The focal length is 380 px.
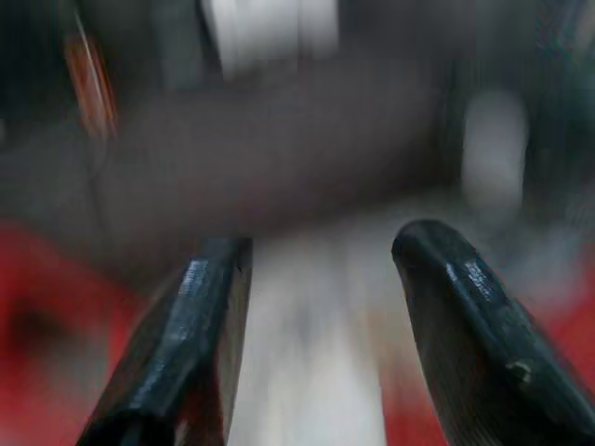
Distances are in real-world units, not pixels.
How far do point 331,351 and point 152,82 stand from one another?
642 mm

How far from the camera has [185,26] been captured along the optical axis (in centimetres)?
76.0

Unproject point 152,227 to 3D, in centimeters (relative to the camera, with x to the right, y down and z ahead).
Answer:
(-29.5, 0.7, 74.7)

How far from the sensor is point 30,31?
80.5 cm

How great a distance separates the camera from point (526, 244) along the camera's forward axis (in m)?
0.79

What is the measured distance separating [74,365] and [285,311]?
43.4 centimetres

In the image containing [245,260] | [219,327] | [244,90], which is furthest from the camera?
[244,90]

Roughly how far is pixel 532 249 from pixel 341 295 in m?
0.41

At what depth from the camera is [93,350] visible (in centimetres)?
76.5

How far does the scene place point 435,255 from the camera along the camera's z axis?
7.9 centimetres

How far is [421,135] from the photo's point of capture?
74.2 centimetres

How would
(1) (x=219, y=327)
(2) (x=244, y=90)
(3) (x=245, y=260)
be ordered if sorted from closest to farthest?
(1) (x=219, y=327), (3) (x=245, y=260), (2) (x=244, y=90)

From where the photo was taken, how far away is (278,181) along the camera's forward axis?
28.76 inches

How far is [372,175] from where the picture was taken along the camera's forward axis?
79.9cm

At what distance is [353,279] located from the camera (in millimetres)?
860

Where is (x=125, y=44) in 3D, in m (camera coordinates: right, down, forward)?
(-0.387, -0.398, 0.825)

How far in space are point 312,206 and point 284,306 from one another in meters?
0.23

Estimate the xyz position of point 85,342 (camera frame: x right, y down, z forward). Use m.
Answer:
(-0.438, 0.244, 0.765)

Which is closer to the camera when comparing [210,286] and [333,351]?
[210,286]

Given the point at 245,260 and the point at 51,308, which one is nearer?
the point at 245,260

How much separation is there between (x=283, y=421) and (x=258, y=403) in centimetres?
6.0

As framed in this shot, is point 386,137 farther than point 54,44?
No
